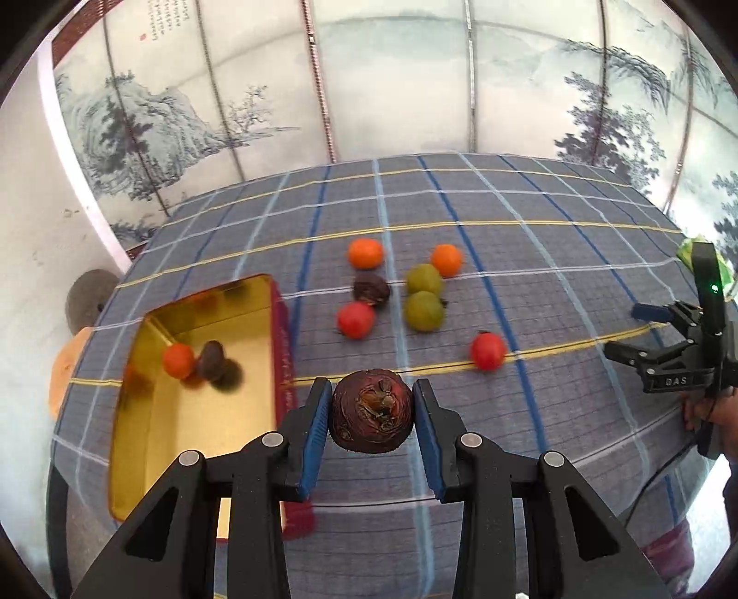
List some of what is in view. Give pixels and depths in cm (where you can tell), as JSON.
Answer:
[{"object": "plaid tablecloth", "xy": [554, 258], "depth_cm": 31.0}, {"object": "red fruit", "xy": [178, 360], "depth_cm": 23.6}, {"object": "red toffee tin", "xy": [282, 332]}]

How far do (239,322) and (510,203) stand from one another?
44.0 cm

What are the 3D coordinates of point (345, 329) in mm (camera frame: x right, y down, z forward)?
(-22, 15, 250)

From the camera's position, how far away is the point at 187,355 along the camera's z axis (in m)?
0.243

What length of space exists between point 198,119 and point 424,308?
4.159ft

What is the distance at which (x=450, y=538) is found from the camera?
141 millimetres

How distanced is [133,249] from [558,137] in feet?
7.254

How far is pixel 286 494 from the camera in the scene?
0.202 feet

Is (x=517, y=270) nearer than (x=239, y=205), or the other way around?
(x=517, y=270)

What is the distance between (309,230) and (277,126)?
0.754 metres

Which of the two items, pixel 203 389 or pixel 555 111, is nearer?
pixel 203 389

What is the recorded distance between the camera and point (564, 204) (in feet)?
1.326

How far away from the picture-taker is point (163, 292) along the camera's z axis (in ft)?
1.182

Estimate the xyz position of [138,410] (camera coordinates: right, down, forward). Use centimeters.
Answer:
(-23.8, 10.1, 20.5)

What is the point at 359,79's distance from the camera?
2.198 ft

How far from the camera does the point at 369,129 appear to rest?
808 millimetres

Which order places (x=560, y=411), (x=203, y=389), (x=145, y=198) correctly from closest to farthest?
1. (x=560, y=411)
2. (x=203, y=389)
3. (x=145, y=198)

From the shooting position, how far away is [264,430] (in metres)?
0.212
